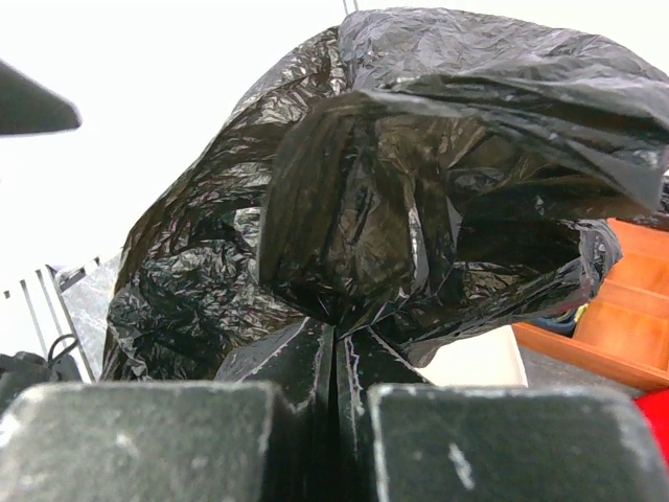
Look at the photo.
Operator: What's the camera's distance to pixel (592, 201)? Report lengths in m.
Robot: 0.105 m
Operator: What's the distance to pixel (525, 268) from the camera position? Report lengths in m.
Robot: 0.120 m
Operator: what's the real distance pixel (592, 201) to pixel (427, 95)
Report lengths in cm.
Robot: 4.6 cm
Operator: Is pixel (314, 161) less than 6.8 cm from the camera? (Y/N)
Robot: N
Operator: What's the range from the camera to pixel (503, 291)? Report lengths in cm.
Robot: 12.1 cm
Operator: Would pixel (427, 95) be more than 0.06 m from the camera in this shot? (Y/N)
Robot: Y
